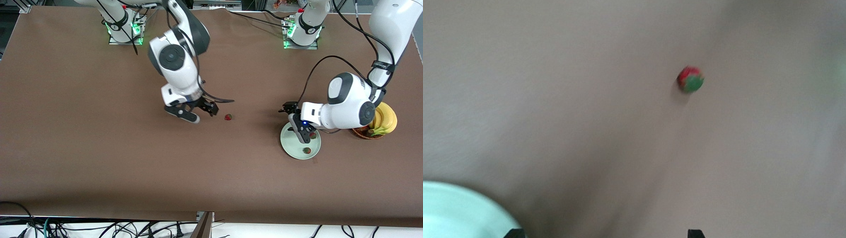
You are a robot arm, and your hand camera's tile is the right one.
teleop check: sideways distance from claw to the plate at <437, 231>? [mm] It's 153 millimeters left.
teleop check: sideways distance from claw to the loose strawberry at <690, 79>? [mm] It's 96 millimeters right.
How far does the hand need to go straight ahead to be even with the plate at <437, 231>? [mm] I'd say 71 millimeters.
